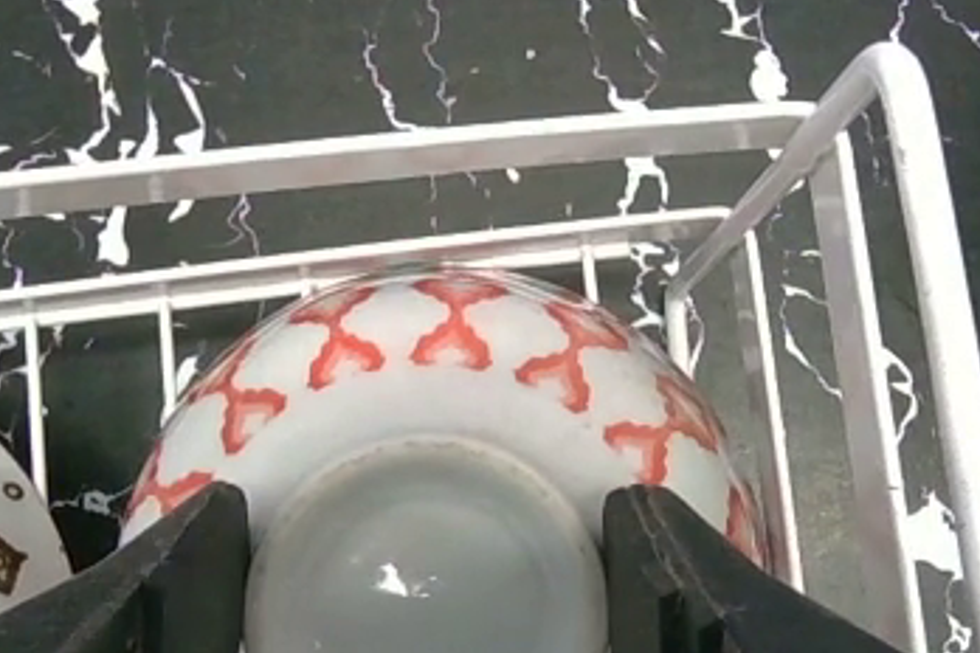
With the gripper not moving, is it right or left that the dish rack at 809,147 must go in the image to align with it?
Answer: left
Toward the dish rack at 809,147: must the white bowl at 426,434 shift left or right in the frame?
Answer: right
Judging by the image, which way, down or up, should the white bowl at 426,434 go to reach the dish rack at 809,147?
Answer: up
